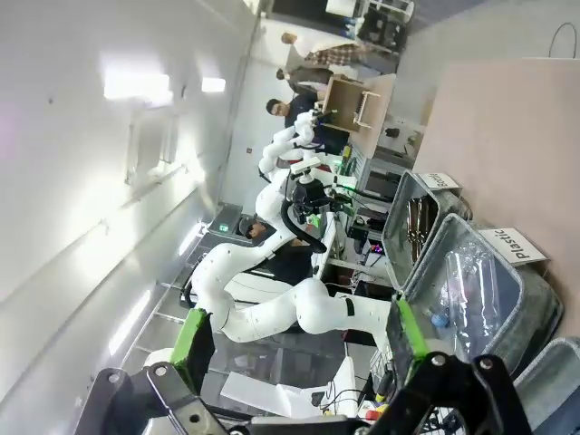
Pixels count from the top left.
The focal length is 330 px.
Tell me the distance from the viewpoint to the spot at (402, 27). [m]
3.86 m.
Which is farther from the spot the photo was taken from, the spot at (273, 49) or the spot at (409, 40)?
The spot at (273, 49).
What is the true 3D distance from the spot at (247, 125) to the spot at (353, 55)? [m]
1.93 m.
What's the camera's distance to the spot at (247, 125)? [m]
4.94 m.
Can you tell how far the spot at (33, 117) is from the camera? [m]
1.35 m.
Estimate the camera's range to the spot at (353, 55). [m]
4.27 m.
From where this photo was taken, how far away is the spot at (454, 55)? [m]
2.42 m.
